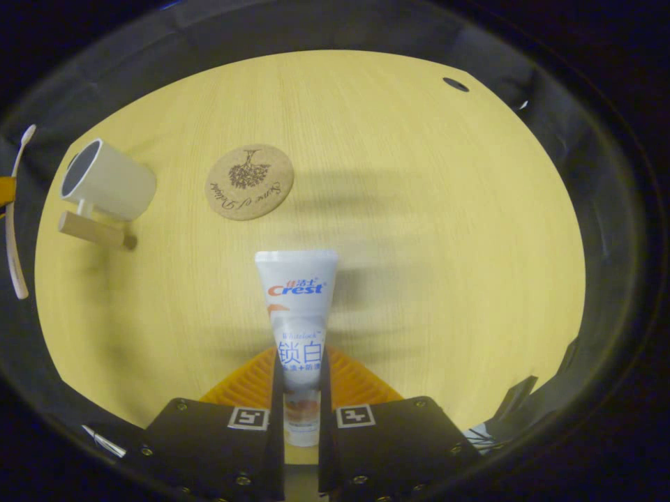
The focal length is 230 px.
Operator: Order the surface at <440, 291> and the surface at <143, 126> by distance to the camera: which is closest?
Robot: The surface at <440, 291>
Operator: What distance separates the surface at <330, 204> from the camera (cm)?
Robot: 20.7cm
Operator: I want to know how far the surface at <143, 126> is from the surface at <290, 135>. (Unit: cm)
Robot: 30.8cm
